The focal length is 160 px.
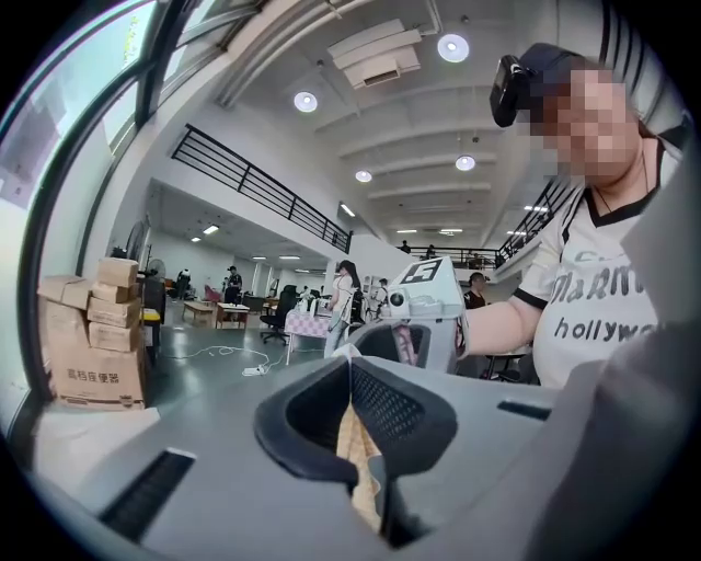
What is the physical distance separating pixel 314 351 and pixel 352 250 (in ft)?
14.712

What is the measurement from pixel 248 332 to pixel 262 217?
103.77 inches

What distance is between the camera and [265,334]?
10.151 feet

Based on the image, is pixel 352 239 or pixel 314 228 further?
pixel 352 239

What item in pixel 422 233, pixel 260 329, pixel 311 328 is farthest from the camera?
pixel 422 233

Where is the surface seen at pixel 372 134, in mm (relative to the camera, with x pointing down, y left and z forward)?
(-4653, -754, 4350)

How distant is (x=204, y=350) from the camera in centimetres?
176.6

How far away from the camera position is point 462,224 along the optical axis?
25.128 ft

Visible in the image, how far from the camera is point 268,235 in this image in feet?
13.696

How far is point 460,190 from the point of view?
5.469 metres

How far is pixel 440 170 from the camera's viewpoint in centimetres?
510.8

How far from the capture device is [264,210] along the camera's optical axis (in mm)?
3523

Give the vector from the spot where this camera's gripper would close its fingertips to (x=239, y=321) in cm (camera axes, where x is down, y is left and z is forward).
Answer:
(94.6, 249.0, 314.3)

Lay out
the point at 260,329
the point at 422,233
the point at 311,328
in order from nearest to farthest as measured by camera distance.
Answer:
the point at 311,328
the point at 260,329
the point at 422,233

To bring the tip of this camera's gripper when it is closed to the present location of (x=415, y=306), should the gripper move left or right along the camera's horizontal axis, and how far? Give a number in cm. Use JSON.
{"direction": "right", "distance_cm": 6.6}

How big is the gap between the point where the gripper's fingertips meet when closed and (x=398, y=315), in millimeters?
94

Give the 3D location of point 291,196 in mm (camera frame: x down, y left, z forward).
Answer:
(-2311, 1653, 4316)

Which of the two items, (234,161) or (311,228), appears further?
(311,228)

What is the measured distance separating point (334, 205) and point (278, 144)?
2.966m

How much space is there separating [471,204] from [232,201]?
869.5 centimetres

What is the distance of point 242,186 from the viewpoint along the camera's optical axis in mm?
3018

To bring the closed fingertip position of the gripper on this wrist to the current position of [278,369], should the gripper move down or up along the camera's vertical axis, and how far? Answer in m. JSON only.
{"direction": "down", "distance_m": 1.153}

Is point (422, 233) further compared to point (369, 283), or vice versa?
point (422, 233)

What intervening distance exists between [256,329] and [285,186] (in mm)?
3788

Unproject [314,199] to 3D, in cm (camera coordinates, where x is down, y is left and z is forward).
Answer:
(-257.2, 115.5, 513.4)

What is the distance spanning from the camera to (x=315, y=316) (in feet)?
7.716

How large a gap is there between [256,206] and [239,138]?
168.2 centimetres
